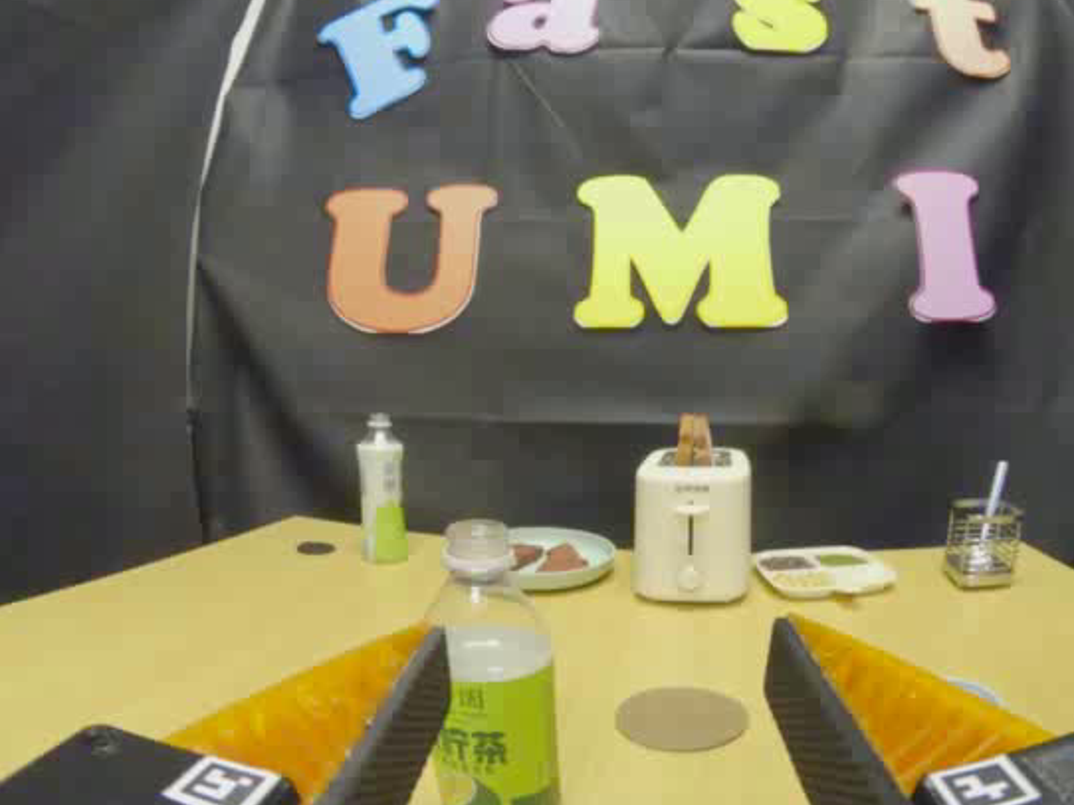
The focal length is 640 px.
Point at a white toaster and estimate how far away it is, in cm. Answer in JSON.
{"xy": [692, 522], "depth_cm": 66.8}
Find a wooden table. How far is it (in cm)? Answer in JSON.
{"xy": [123, 641], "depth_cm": 38.7}
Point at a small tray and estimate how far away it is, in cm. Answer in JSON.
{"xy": [823, 568], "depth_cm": 72.3}
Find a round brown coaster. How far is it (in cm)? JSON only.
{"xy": [682, 720], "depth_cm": 37.9}
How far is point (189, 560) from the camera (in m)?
0.660
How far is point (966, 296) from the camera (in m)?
1.004
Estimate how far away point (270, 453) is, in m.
1.034
